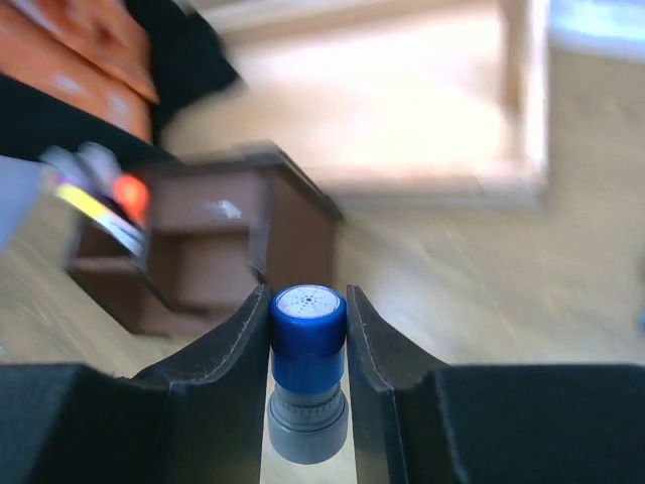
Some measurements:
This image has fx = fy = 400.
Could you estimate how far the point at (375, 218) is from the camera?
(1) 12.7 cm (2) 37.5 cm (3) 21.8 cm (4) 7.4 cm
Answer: 2
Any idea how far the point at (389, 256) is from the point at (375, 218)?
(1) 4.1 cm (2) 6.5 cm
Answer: 1
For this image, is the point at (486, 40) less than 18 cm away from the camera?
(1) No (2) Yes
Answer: 1
